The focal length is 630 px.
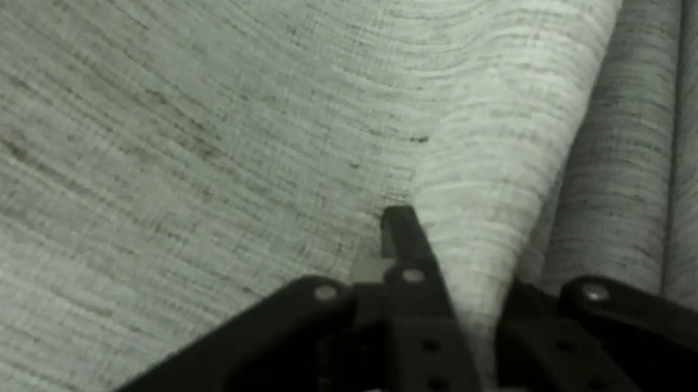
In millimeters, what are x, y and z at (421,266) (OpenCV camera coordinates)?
(15, 15, 135)

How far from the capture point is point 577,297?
0.408 ft

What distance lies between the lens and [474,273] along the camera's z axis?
0.132 m

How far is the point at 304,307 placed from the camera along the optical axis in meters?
0.116

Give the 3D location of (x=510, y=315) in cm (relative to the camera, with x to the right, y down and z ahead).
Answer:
(2.8, 2.1, 11.5)

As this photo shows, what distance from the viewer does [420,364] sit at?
0.096 m

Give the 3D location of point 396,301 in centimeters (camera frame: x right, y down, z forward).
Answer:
(0.9, 1.9, 12.0)

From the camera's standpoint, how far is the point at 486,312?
4.76 inches

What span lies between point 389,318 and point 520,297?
1.17 inches

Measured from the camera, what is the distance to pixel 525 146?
0.146 m

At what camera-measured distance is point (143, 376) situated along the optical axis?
0.319 feet

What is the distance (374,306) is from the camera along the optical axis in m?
0.128

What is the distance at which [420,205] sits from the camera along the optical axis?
0.156 metres
